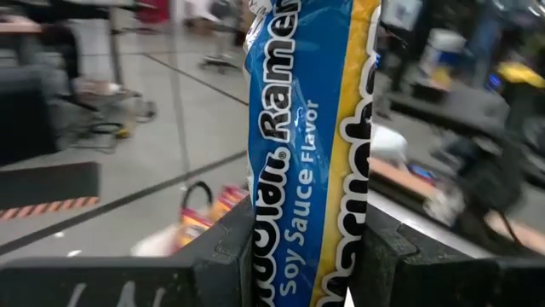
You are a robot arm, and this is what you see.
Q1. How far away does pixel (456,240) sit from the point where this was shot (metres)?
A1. 0.57

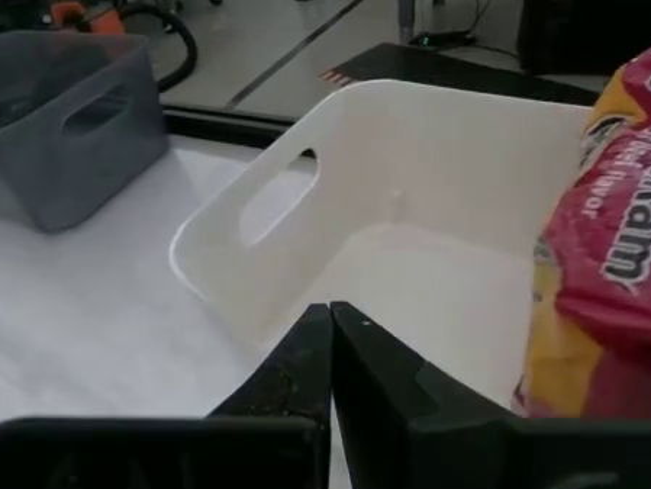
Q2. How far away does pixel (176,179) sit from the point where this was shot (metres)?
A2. 0.33

